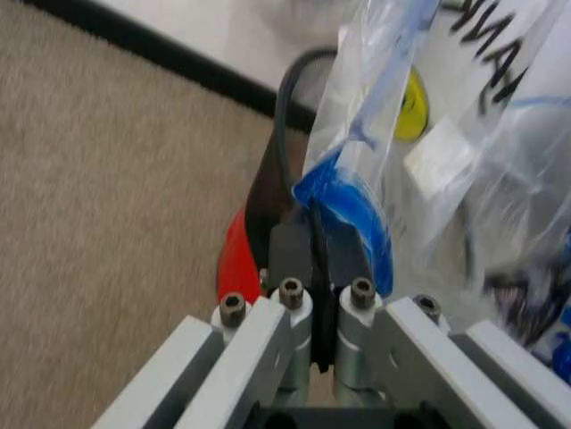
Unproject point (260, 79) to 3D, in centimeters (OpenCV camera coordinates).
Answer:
(-4.4, -18.8, 54.0)

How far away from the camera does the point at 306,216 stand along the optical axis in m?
0.128

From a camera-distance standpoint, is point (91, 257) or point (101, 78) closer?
point (91, 257)

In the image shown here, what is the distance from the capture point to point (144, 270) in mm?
392

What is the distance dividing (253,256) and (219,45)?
0.325 m

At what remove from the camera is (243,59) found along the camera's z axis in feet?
1.675

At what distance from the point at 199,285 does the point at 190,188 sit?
0.398 feet

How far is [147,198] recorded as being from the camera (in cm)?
42.7

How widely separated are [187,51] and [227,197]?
0.661 feet

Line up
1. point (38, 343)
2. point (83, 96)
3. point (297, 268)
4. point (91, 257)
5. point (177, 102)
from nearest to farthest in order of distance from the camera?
point (297, 268) → point (38, 343) → point (91, 257) → point (83, 96) → point (177, 102)

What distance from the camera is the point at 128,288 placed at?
1.234 ft

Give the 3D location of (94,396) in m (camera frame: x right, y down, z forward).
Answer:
(-0.215, 0.153, 0.323)

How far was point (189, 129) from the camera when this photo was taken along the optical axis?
0.500m

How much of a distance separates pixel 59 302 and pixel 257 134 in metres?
0.370

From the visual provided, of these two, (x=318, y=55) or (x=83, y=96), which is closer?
(x=318, y=55)

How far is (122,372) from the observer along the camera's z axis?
342 mm

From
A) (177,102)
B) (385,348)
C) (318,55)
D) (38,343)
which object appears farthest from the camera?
(177,102)

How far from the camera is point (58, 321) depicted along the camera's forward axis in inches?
13.08

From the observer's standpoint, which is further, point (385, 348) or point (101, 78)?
point (101, 78)

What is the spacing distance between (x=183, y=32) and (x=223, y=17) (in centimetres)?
7.3

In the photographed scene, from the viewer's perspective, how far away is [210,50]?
0.500m

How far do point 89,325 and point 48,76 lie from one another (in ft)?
0.941

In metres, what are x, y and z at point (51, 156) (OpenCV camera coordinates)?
(-0.317, -0.058, 0.389)
